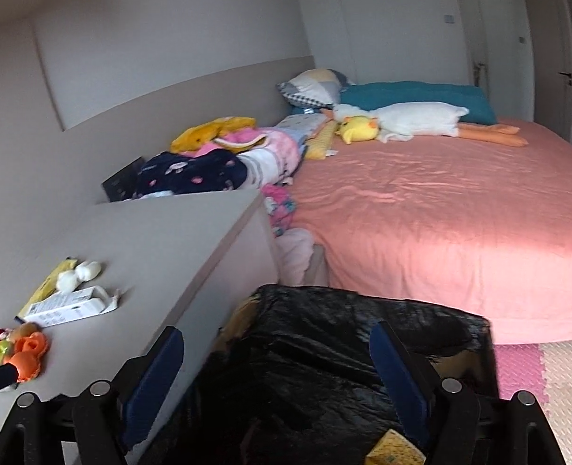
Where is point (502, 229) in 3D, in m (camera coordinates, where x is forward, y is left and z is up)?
(0.661, -0.629, 0.022)

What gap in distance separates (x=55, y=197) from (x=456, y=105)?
188.3 centimetres

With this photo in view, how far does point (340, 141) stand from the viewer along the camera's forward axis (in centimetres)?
141.0

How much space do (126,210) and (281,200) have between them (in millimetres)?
439

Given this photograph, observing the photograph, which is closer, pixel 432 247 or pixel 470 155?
pixel 432 247

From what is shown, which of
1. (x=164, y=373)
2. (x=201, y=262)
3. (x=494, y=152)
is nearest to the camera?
(x=164, y=373)

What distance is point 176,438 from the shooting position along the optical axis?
0.227m

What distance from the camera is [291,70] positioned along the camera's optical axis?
75.99 inches

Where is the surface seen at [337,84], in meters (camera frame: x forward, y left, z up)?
(1.783, -0.358, 1.030)

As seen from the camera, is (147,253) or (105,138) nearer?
(147,253)

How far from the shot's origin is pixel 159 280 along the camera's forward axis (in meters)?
0.308

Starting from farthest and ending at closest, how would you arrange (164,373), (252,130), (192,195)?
(252,130)
(192,195)
(164,373)

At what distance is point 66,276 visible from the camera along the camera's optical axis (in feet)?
1.031

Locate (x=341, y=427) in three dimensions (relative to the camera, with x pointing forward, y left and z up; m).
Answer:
(0.369, -0.090, -0.301)

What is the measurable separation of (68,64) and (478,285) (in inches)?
49.90

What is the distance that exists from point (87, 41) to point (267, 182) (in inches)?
28.43

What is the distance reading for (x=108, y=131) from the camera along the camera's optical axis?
0.646 metres

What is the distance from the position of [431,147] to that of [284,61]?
1.234 metres

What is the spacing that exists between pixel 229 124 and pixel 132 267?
0.688m

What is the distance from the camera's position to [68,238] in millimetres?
494

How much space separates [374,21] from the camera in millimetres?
2094

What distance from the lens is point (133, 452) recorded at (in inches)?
7.53

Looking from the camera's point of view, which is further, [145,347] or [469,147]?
[469,147]
